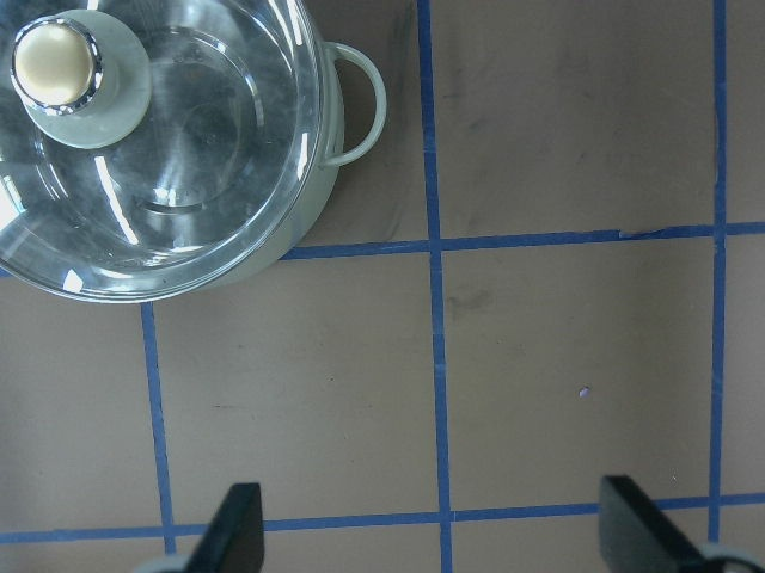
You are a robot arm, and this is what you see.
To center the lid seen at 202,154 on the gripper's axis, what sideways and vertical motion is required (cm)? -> 13.8 centimeters left and 12.8 centimeters up
